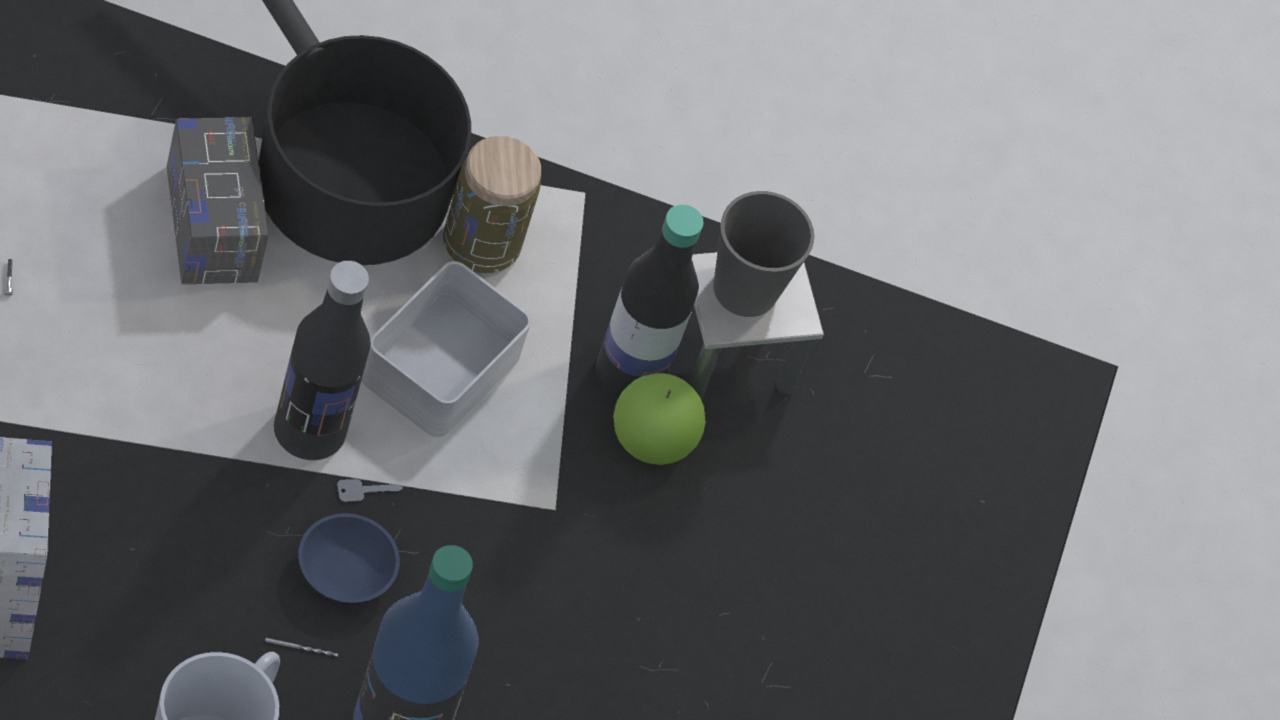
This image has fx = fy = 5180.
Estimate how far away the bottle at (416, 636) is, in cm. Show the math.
Physical size ≈ 7.6 cm
Edges: (380, 625), (475, 654)
Size in pixels = √((475 − 380)² + (654 − 625)²) = 99 px
Depth = focal length × physical size ÷ size in pixels = 5180 × 7.6 ÷ 99 = 397.7 cm
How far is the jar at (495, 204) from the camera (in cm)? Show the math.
Physical size ≈ 6.6 cm
Edges: (454, 192), (531, 216)
Size in pixels = √((531 − 454)² + (216 − 192)²) = 81 px
Depth = focal length × physical size ÷ size in pixels = 5180 × 6.6 ÷ 81 = 422.1 cm
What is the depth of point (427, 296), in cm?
427.2
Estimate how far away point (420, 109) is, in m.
4.37
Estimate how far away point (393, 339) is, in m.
4.27
